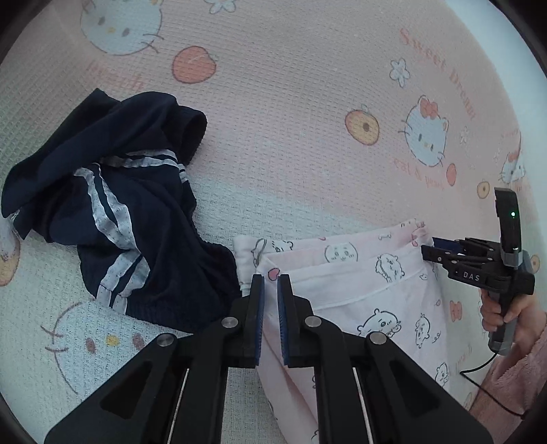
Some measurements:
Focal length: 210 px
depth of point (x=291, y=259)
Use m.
It's roughly 0.159 m from the lens.

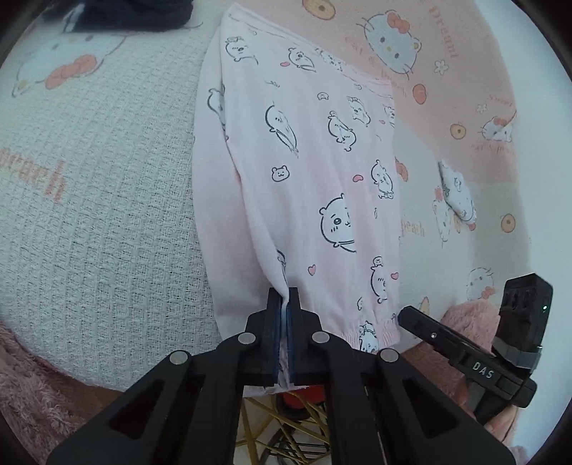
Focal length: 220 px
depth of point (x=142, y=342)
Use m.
It's roughly 0.089 m from the lens.

